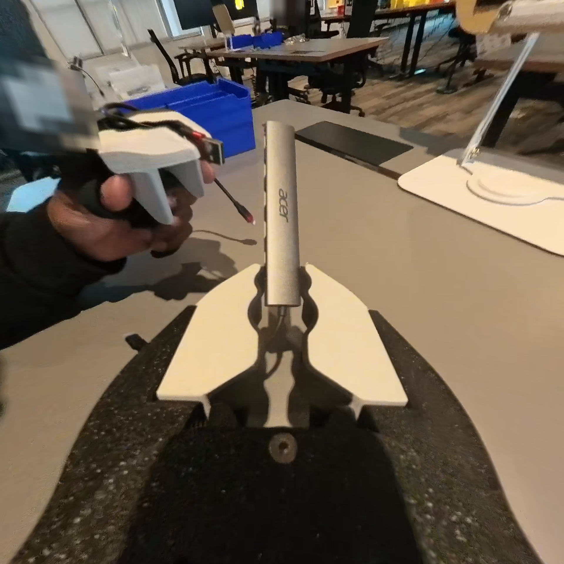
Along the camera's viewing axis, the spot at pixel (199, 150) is 14.0 cm out.
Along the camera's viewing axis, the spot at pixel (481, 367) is 17.9 cm out.
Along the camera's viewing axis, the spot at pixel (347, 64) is 207.5 cm out.
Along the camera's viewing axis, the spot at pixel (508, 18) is 25.5 cm out.
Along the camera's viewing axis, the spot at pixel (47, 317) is 24.8 cm out.
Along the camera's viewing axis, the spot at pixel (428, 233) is 28.0 cm out.
